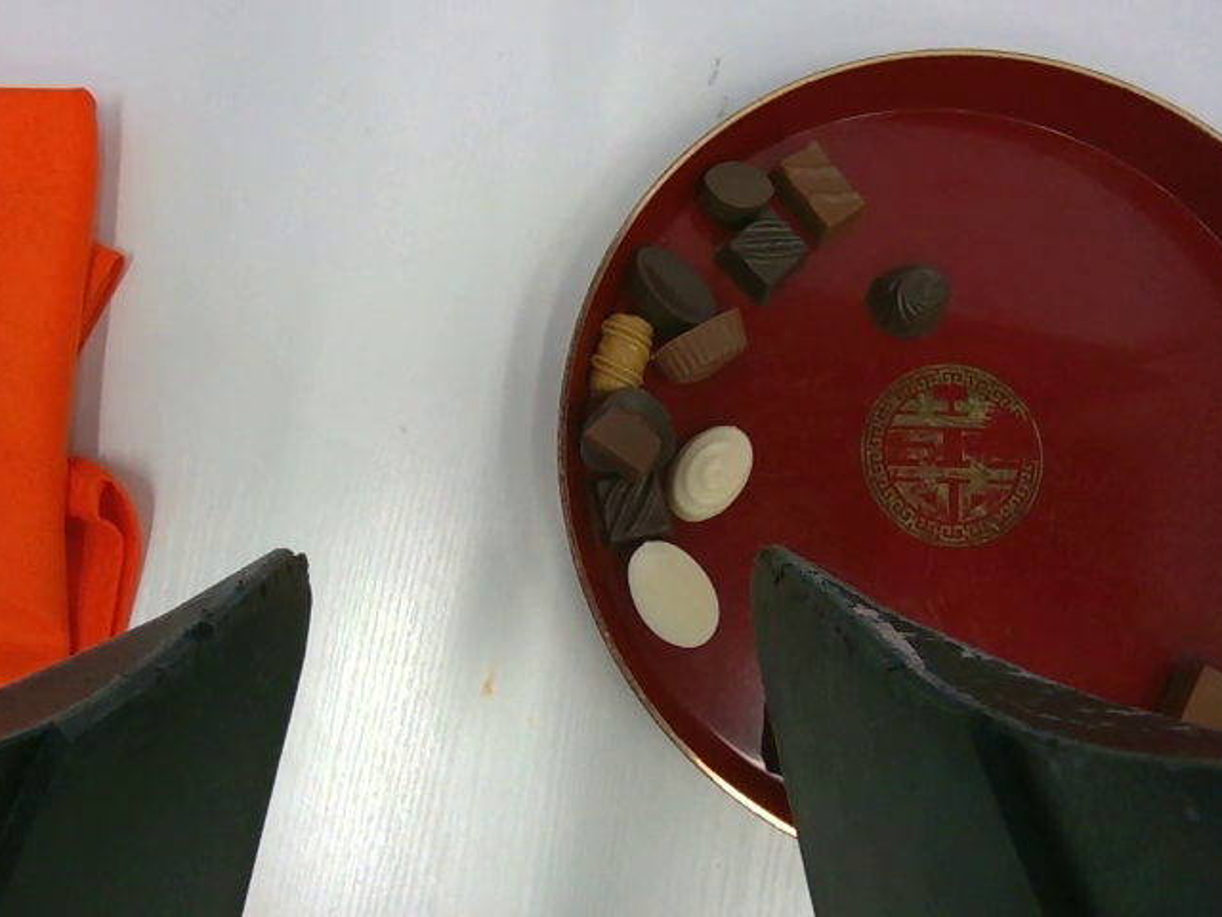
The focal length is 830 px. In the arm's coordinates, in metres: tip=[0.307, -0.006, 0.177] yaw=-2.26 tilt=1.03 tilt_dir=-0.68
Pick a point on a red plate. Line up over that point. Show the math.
Red plate: pixel (1100, 539)
Going straight down, the gripper lands at: (541, 575)
Error right in the picture ≈ 0.213 m
Error up in the picture ≈ 0.011 m
Picture right, in the arm's axes = (cos(yaw), sin(yaw)) = (cos(-2.26), sin(-2.26)) = (-0.636, -0.772)
Picture up, in the arm's axes = (-sin(yaw), cos(yaw)) = (0.772, -0.636)
Move = error right × picture right + error up × picture up = 0.213 × (-0.636, -0.772) + 0.011 × (0.772, -0.636) = (-0.127, -0.171) m
New position = tip + move = (0.307, -0.006) + (-0.127, -0.171) = (0.180, -0.177) m
Distance to move = √((-0.127)² + (-0.171)²) = 0.213 m
Lined up already (within 0.02 m)? 0.213 ≥ 0.02, so no
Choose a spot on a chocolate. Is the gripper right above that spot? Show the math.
Chocolate: pixel (764, 256)
Going straight down, the gripper lands at: (541, 575)
Error right in the picture ≈ 0.085 m
Error up in the picture ≈ 0.117 m
Picture right, in the arm's axes = (cos(yaw), sin(yaw)) = (cos(-2.26), sin(-2.26)) = (-0.636, -0.772)
Picture up, in the arm's axes = (-sin(yaw), cos(yaw)) = (0.772, -0.636)
Move = error right × picture right + error up × picture up = 0.085 × (-0.636, -0.772) + 0.117 × (0.772, -0.636) = (0.036, -0.140) m
New position = tip + move = (0.307, -0.006) + (0.036, -0.140) = (0.343, -0.146) m
Distance to move = √(0.036² + (-0.140)²) = 0.145 m
Lined up (within 0.02 m)? 0.145 ≥ 0.02, so no
